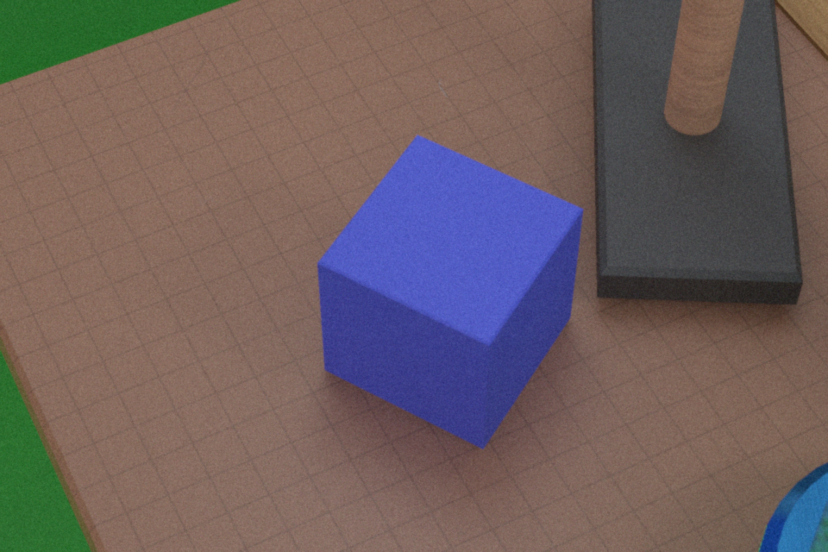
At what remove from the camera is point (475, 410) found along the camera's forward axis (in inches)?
19.78

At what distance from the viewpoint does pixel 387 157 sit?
0.580 m

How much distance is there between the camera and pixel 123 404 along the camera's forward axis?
0.525 meters

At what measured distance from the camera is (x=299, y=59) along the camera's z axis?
605 mm

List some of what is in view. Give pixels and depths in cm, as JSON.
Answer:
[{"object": "cube", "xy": [448, 289], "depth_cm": 48.4}]

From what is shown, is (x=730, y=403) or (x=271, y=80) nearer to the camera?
(x=730, y=403)

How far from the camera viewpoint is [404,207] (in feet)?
1.643

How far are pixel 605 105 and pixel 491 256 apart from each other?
10.0 centimetres

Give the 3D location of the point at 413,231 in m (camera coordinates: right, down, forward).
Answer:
(0.000, -0.012, 0.496)

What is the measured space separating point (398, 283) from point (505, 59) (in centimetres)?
14.4

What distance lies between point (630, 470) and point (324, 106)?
0.161 m

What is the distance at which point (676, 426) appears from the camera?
0.521m

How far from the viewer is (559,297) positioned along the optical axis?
520mm

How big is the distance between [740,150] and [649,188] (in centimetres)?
3.2

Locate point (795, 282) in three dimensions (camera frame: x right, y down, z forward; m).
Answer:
(0.110, 0.002, 0.532)

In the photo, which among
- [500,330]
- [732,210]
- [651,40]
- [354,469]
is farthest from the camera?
[651,40]

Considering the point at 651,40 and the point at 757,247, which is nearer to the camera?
the point at 757,247

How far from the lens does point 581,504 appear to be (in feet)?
1.659
